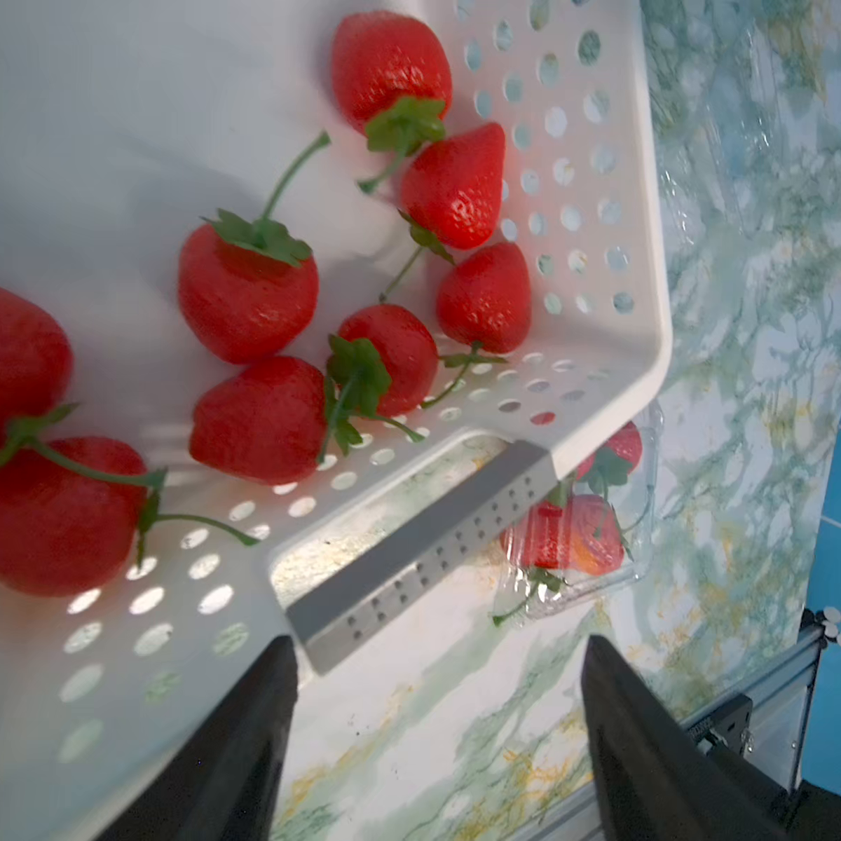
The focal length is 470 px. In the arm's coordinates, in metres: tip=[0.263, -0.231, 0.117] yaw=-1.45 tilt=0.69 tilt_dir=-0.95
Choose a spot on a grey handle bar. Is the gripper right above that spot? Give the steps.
Grey handle bar: pixel (420, 539)
Spot straight below the gripper: (378, 610)
Gap right in the image ≈ 0.015 m
Gap up in the image ≈ 0.011 m
Image right, in the arm's axes = (cos(yaw), sin(yaw)) = (cos(-1.45), sin(-1.45)) = (0.121, -0.993)
Image up, in the arm's axes = (-sin(yaw), cos(yaw)) = (0.993, 0.121)
Move = gap right × image right + gap up × image up = 0.015 × (0.121, -0.993) + 0.011 × (0.993, 0.121) = (0.013, -0.014) m
Goal = tip + move = (0.263, -0.231) + (0.013, -0.014) = (0.276, -0.245) m
Length of the move = √(0.013² + (-0.014)²) = 0.019 m
Lined up (within 0.02 m)? 0.019 < 0.02, so yes
